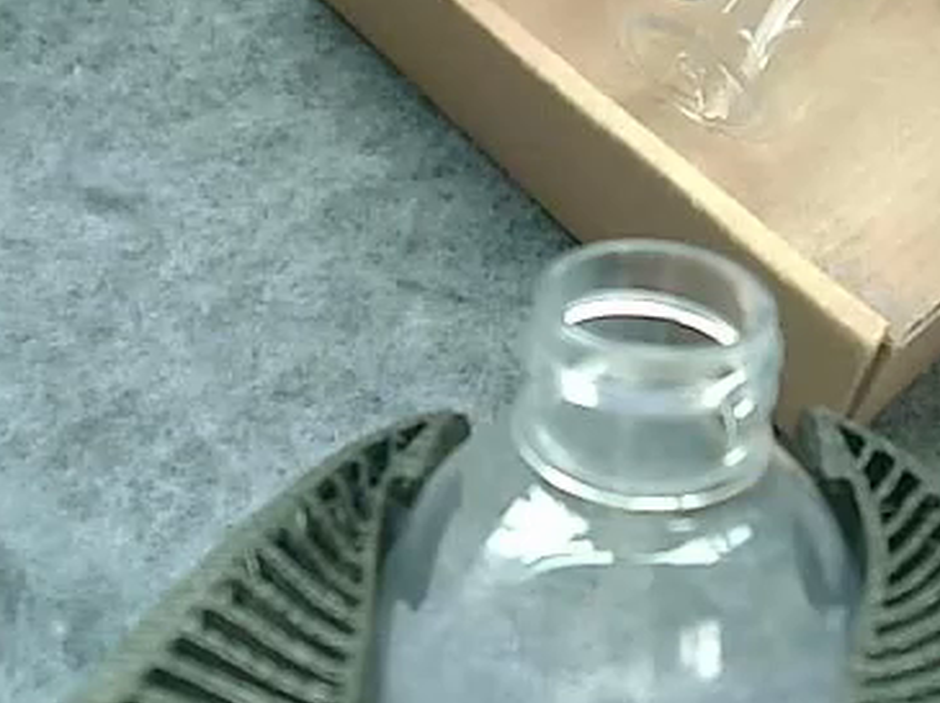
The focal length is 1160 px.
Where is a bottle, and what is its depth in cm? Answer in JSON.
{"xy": [619, 580], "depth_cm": 9.7}
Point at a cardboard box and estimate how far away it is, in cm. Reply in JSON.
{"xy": [887, 220], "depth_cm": 22.3}
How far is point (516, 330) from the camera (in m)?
0.21
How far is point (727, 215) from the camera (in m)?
0.17
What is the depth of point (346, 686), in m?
0.09
